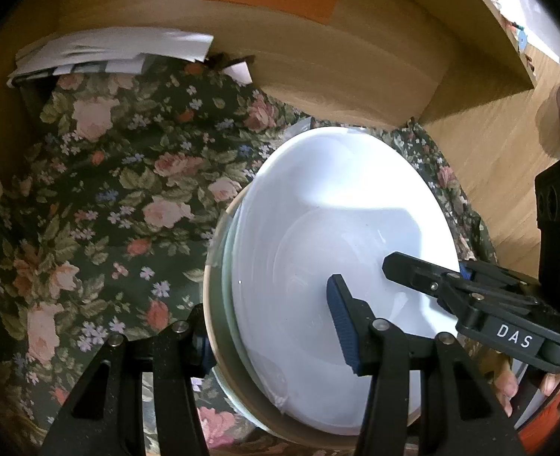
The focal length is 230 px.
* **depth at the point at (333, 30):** 26cm
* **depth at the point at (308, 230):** 13cm
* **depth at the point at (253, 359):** 7cm
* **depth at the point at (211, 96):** 23cm
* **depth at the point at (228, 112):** 26cm
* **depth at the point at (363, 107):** 41cm
